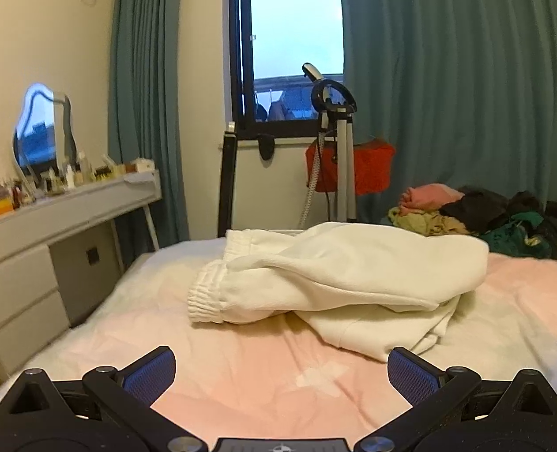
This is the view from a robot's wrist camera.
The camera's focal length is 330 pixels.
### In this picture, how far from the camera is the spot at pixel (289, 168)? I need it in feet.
The z-distance from the camera to the spot at pixel (289, 168) is 6 feet.

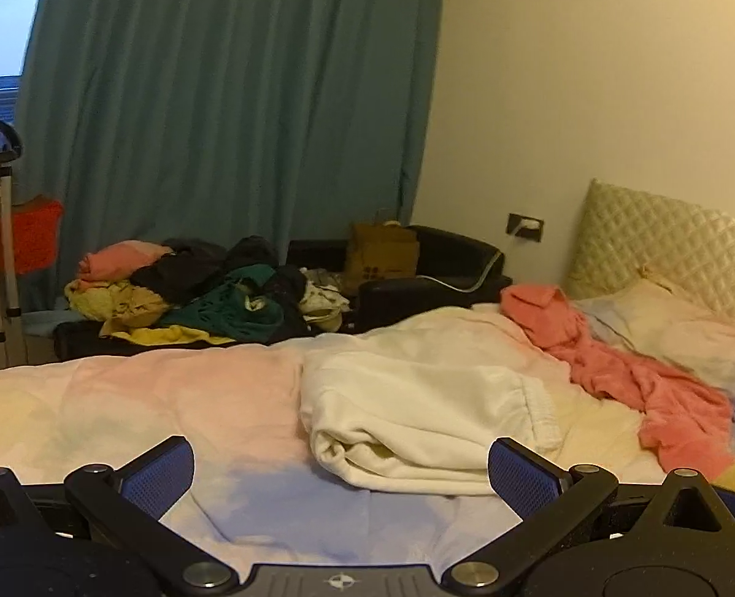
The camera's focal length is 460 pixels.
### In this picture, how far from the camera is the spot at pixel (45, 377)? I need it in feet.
The z-distance from the camera to the spot at pixel (45, 377) is 2 feet.

